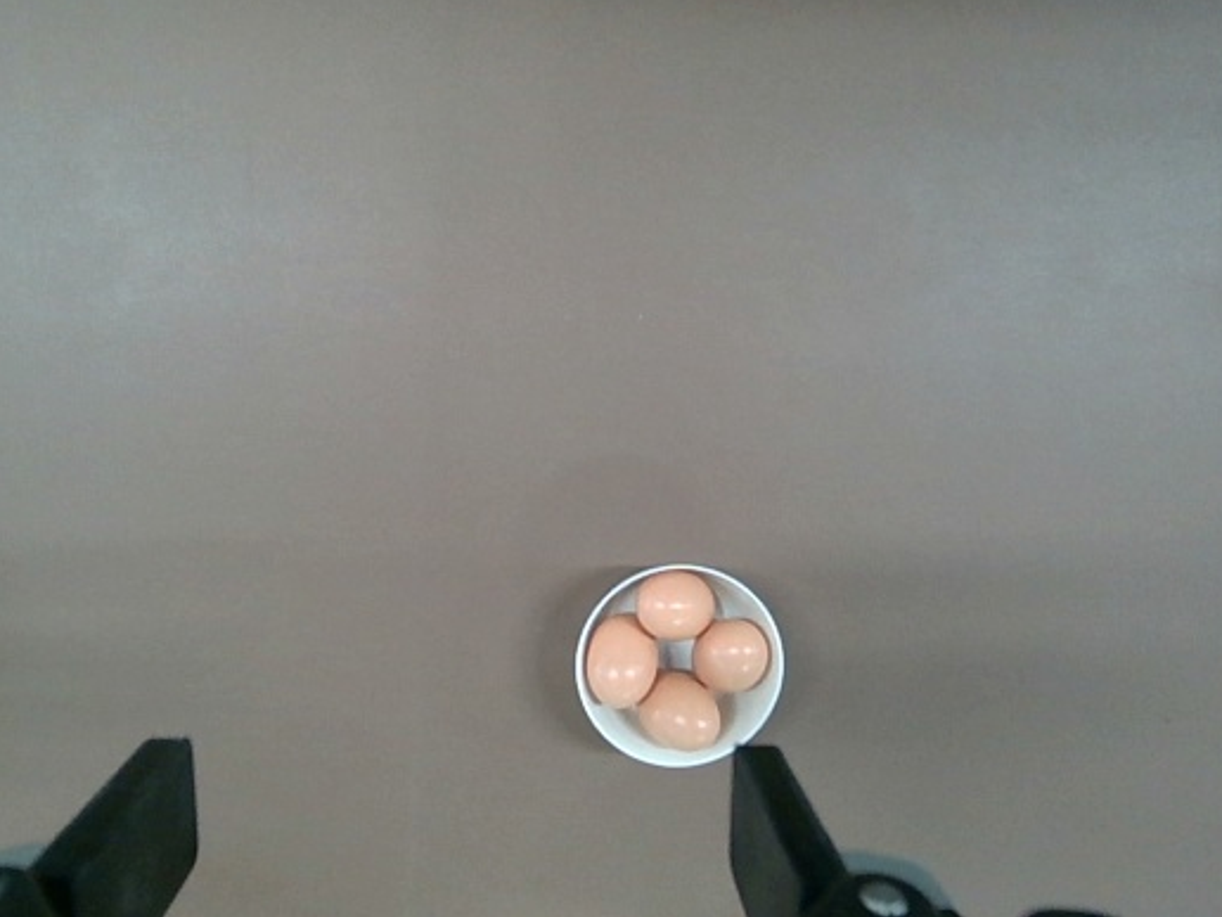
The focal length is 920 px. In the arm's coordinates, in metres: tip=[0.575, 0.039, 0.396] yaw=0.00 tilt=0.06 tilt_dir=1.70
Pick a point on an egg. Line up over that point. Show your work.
Egg: at (680, 716)
Going straight down, the gripper lands at: (513, 492)
Error right in the image ≈ 0.094 m
Error up in the image ≈ -0.125 m
Image right, in the arm's axes = (cos(yaw), sin(yaw)) = (cos(0.00), sin(0.00)) = (1.000, 0.000)
Image up, in the arm's axes = (-sin(yaw), cos(yaw)) = (0.000, 1.000)
Move = error right · image right + error up · image up = 0.094 · (1.000, 0.000) + (-0.125) · (0.000, 1.000) = (0.094, -0.125) m
Target = tip + move = (0.575, 0.039) + (0.094, -0.125) = (0.669, -0.086) m
Length of the move = √(0.094² + (-0.125)²) = 0.156 m
Lined up before the move (within 0.02 m)? 0.156 ≥ 0.02, so no
